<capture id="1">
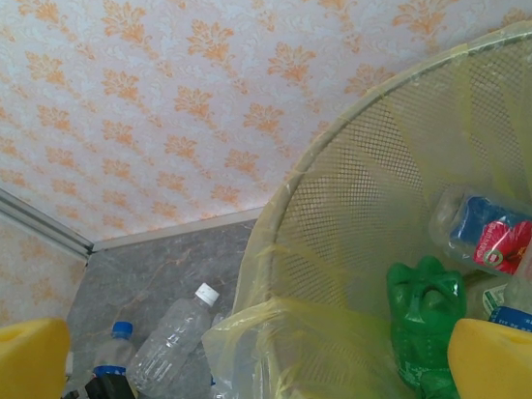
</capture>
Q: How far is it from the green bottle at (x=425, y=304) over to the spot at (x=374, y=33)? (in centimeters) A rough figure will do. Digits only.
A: 27
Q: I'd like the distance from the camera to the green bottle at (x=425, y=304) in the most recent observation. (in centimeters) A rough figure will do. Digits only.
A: 29
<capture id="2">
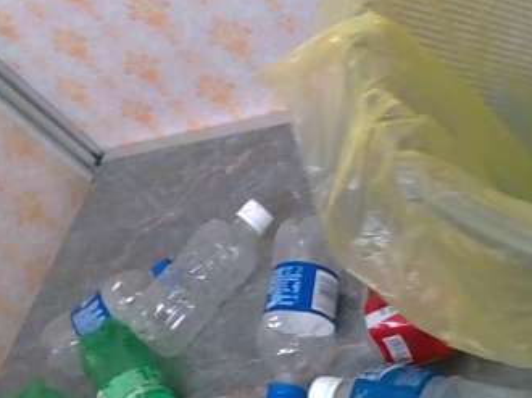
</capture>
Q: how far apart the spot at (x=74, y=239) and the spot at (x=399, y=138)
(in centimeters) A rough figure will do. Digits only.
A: 71
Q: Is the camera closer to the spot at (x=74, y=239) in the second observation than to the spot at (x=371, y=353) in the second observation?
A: no
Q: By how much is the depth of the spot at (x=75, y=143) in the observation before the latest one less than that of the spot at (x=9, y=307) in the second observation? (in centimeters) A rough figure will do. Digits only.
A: 26
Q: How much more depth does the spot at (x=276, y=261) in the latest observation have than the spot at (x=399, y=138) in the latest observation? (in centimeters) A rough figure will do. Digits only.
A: 33
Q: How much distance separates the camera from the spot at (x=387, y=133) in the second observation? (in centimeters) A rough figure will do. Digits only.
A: 18
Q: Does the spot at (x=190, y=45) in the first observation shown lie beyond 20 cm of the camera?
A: yes
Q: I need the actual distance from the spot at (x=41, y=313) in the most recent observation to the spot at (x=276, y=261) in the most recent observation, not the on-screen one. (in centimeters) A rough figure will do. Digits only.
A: 40
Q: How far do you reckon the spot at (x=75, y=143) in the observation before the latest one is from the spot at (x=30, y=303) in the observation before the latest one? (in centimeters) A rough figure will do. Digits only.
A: 39
